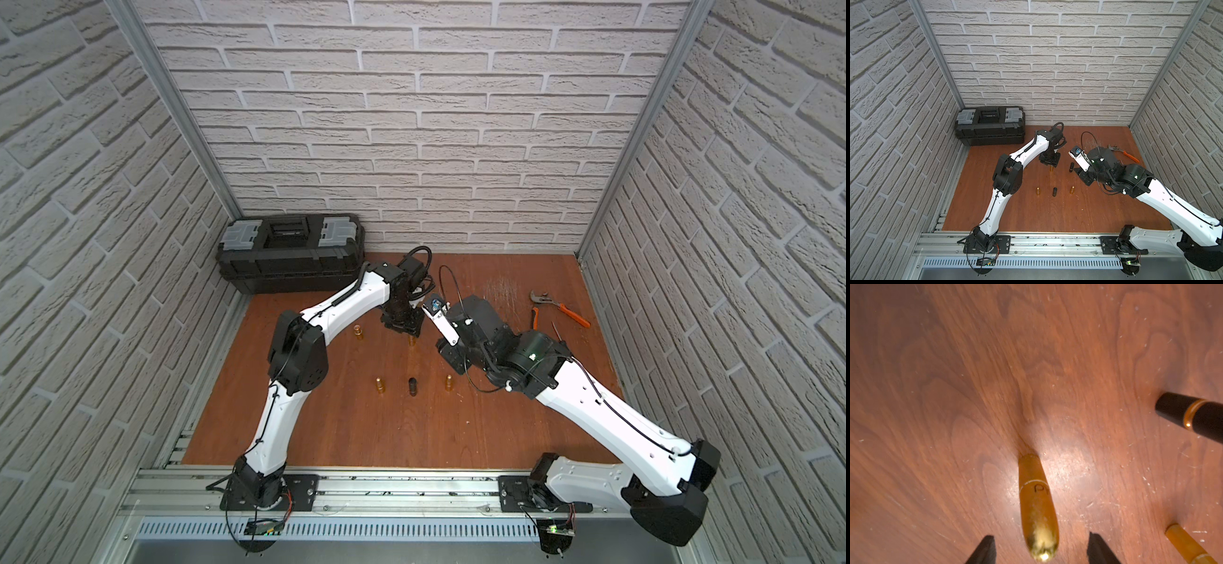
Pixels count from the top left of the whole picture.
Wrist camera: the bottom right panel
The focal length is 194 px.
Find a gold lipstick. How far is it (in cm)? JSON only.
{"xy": [1037, 508], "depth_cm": 10.1}
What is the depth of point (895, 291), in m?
0.106
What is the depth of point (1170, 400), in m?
0.142
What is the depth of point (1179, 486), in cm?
18.6
